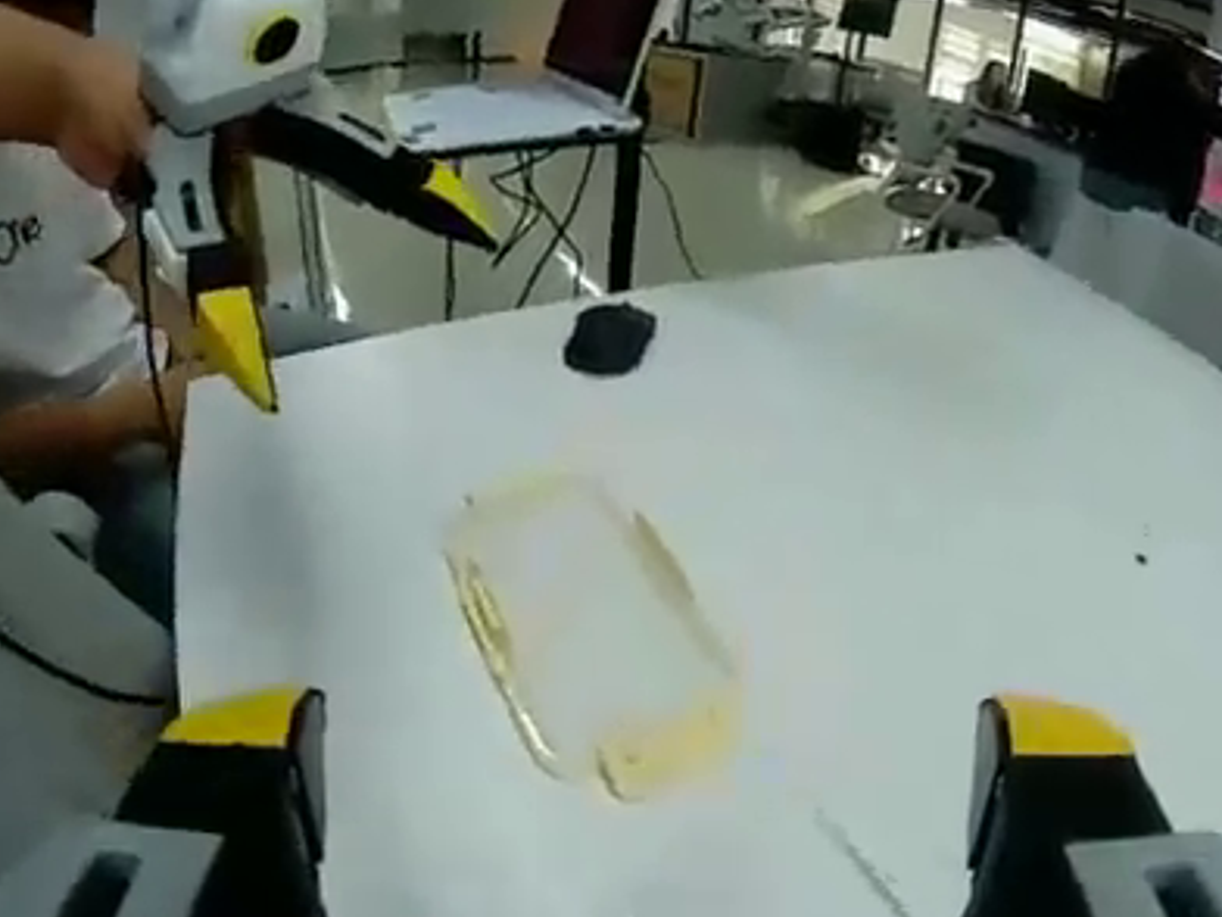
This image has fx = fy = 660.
Before the grasp: does the black mouse at <612, 338> fit within a 10 centimetres grip aperture? True or false? true
Not the pixel distance, the real one: how far is the container at <590, 631> from the laptop at <528, 101>? A rough figure will do. Don't use digits. sixty-six centimetres
I'd like the distance from the camera to the black mouse at <612, 338>. A rough figure will do. Don't use digits. fifty-two centimetres
